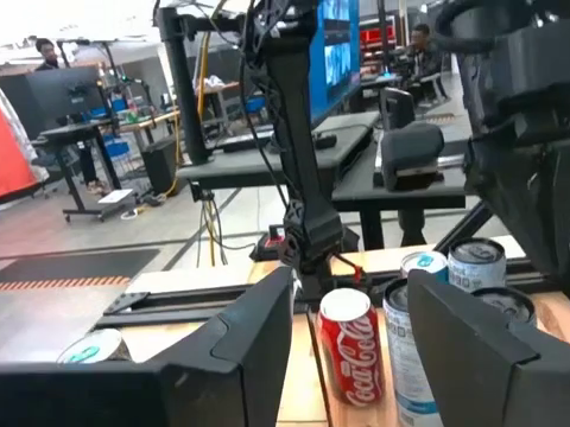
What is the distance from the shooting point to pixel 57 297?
272.5 centimetres

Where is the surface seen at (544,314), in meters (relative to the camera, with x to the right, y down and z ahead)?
(0.348, 0.136, 0.485)

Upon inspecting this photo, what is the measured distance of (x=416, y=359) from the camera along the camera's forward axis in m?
0.34

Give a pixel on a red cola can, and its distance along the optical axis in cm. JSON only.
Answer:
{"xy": [346, 349], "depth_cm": 38.5}

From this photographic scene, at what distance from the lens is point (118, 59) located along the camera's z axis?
15.608 ft

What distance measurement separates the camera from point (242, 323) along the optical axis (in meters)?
0.07

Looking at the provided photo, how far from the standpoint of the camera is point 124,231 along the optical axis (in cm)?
365.7

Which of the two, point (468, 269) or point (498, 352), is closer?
point (498, 352)

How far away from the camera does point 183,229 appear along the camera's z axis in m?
3.41

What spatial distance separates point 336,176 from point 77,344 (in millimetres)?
674

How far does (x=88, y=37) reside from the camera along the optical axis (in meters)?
4.81

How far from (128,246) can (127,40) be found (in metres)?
3.05

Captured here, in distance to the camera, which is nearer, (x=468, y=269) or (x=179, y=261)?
(x=468, y=269)

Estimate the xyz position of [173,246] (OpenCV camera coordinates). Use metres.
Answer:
(-0.870, 0.259, 3.120)

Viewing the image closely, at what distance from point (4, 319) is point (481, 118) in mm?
3111

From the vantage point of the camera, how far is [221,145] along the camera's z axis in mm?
1174

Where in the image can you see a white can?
[409, 349]

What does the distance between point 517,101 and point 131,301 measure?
0.70 meters

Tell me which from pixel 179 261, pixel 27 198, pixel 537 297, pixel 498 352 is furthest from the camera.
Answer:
pixel 27 198
